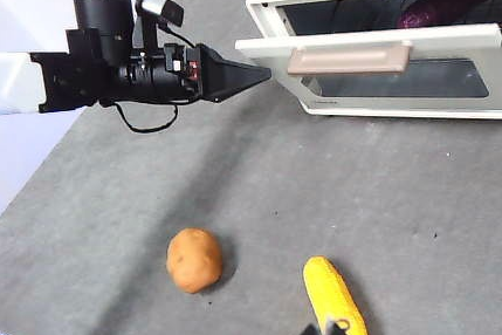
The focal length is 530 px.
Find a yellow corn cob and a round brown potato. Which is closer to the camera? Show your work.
Yellow corn cob: pixel (330, 295), depth ≈ 53.2 cm
Round brown potato: pixel (194, 257), depth ≈ 61.6 cm
Compare the depths: 53.2 < 61.6
Answer: yellow corn cob
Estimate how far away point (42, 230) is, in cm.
84.8
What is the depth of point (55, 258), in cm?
79.5
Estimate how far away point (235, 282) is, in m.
0.637
